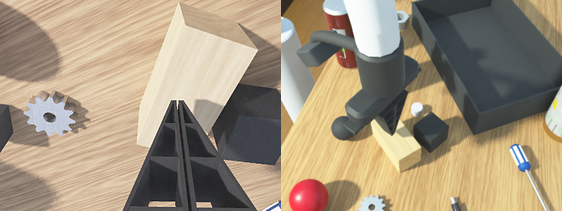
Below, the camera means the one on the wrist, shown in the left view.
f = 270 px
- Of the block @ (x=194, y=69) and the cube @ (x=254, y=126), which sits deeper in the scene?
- The cube
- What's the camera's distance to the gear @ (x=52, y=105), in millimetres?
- 198 mm
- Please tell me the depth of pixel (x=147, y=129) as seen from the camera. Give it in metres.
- 0.163 m
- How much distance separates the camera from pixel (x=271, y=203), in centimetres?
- 27.2 cm
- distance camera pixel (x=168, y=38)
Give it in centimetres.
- 16.1 cm
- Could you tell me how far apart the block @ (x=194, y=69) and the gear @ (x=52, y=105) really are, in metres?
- 0.112 m
